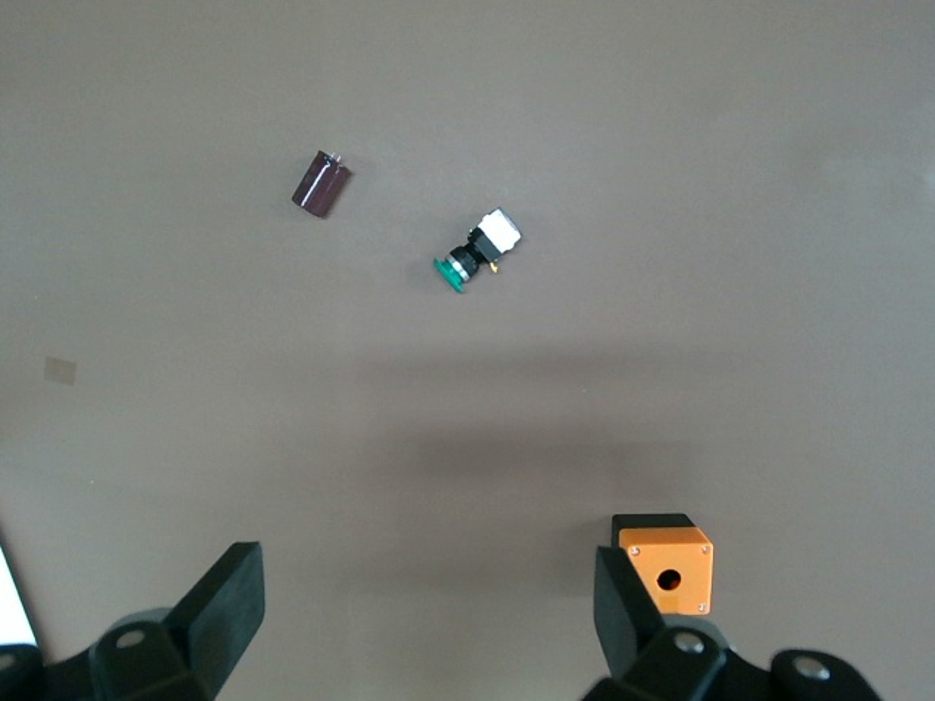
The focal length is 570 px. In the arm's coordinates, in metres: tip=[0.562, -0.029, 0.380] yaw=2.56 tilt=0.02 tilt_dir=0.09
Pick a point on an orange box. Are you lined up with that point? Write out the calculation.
Orange box: at (668, 564)
Where the gripper would land: (462, 364)
Error right in the image: about 0.184 m
Error up in the image: about -0.177 m
Image right, in the arm's axes = (cos(yaw), sin(yaw)) = (cos(2.56), sin(2.56)) = (-0.836, 0.549)
Image up, in the arm's axes = (-sin(yaw), cos(yaw)) = (-0.549, -0.836)
Move = error right * image right + error up * image up = 0.184 * (-0.836, 0.549) + (-0.177) * (-0.549, -0.836) = (-0.057, 0.249) m
New position = tip + move = (0.562, -0.029) + (-0.057, 0.249) = (0.505, 0.220) m
Length of the move = sqrt((-0.057)^2 + 0.249^2) = 0.255 m
Lined up (within 0.02 m)? 0.255 >= 0.02, so no
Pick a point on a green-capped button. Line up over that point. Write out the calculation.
Green-capped button: at (475, 257)
Where the gripper would land: (462, 364)
Error right in the image: about 0.013 m
Error up in the image: about 0.100 m
Image right, in the arm's axes = (cos(yaw), sin(yaw)) = (cos(2.56), sin(2.56)) = (-0.836, 0.549)
Image up, in the arm's axes = (-sin(yaw), cos(yaw)) = (-0.549, -0.836)
Move = error right * image right + error up * image up = 0.013 * (-0.836, 0.549) + 0.100 * (-0.549, -0.836) = (-0.066, -0.076) m
New position = tip + move = (0.562, -0.029) + (-0.066, -0.076) = (0.496, -0.105) m
Length of the move = sqrt((-0.066)^2 + (-0.076)^2) = 0.101 m
Lined up before moving (within 0.02 m)? 0.101 >= 0.02, so no
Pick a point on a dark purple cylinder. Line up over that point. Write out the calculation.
Dark purple cylinder: at (323, 183)
Where the gripper would land: (462, 364)
Error right in the image: about -0.119 m
Error up in the image: about 0.166 m
Image right, in the arm's axes = (cos(yaw), sin(yaw)) = (cos(2.56), sin(2.56)) = (-0.836, 0.549)
Image up, in the arm's axes = (-sin(yaw), cos(yaw)) = (-0.549, -0.836)
Move = error right * image right + error up * image up = -0.119 * (-0.836, 0.549) + 0.166 * (-0.549, -0.836) = (0.008, -0.204) m
New position = tip + move = (0.562, -0.029) + (0.008, -0.204) = (0.570, -0.233) m
Length of the move = sqrt(0.008^2 + (-0.204)^2) = 0.204 m
Lined up before moving (within 0.02 m)? 0.204 >= 0.02, so no
